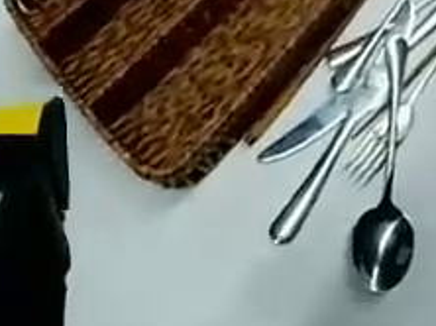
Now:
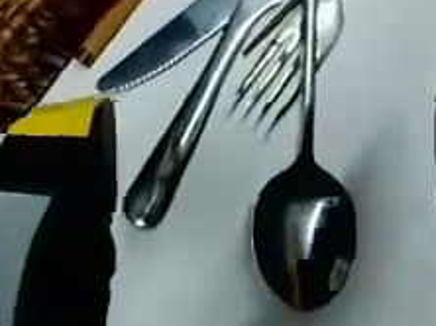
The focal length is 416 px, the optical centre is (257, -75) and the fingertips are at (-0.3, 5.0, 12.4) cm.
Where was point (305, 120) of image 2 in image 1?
[387, 178]
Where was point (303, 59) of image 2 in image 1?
[388, 142]
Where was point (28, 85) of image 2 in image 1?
[212, 156]
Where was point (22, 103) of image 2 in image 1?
[206, 167]
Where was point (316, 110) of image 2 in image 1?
[395, 172]
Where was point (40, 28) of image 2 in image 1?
[231, 122]
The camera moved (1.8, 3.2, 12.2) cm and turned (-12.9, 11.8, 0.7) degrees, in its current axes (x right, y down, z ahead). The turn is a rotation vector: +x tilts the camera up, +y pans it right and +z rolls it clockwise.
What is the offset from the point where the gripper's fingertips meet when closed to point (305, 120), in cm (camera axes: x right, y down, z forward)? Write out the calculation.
Same point in image 1: (387, 178)
Lens distortion: too large to triangulate
Estimated depth ≈ 17.0 cm
Right of the camera ≈ 2.1 cm
Down from the camera ≈ 8.7 cm
From the fingertips = (right, down, depth) − fingertips = (2.1, 8.7, 17.0) − (-0.3, 5.0, 12.4) = (2.4, 3.7, 4.6) cm
Between the fingers? no
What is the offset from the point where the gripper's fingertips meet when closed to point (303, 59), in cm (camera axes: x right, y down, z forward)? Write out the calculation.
Same point in image 1: (388, 142)
Lens distortion: too large to triangulate
Estimated depth ≈ 18.6 cm
Right of the camera ≈ 2.2 cm
Down from the camera ≈ 6.2 cm
From the fingertips = (right, down, depth) − fingertips = (2.2, 6.2, 18.6) − (-0.3, 5.0, 12.4) = (2.5, 1.2, 6.2) cm
Between the fingers? no
